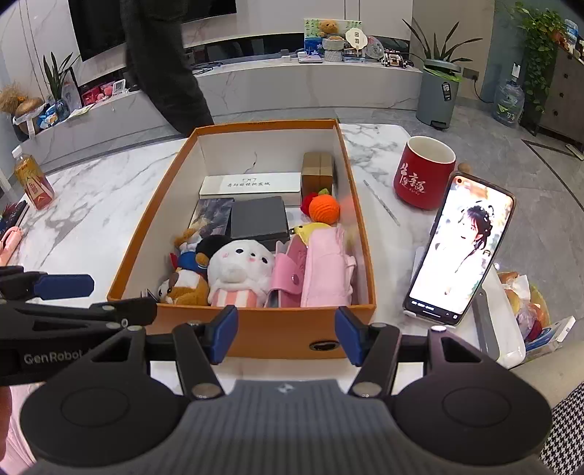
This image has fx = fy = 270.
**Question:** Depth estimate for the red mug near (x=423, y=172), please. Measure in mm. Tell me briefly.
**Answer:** Roughly 345mm from the viewpoint.

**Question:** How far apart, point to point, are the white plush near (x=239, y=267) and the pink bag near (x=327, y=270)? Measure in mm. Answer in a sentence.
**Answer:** My estimate is 84mm.

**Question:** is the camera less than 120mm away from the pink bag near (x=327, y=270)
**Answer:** no

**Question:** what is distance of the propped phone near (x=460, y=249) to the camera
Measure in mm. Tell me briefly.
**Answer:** Roughly 227mm.

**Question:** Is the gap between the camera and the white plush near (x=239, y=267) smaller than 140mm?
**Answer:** no

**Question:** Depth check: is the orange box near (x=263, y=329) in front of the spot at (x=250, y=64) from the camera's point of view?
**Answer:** yes

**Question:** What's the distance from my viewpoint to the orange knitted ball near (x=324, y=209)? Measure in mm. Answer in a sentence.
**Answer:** It's roughly 360mm from the lens.

